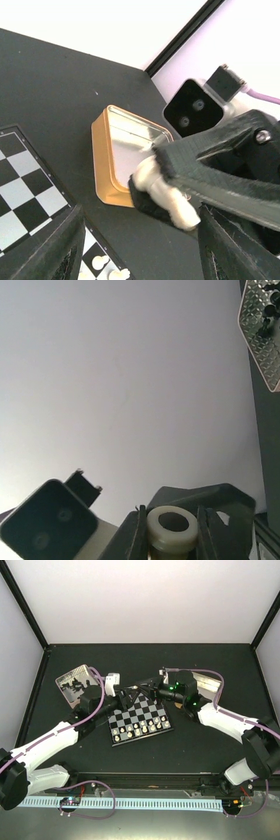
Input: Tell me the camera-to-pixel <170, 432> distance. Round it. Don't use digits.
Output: sixty-six centimetres
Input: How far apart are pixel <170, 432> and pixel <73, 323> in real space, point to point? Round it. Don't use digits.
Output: thirty-three centimetres
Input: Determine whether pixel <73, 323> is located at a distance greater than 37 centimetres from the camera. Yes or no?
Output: yes
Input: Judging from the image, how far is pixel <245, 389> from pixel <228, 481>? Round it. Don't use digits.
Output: twenty-two centimetres
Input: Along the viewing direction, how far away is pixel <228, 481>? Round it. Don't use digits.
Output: sixty-six centimetres
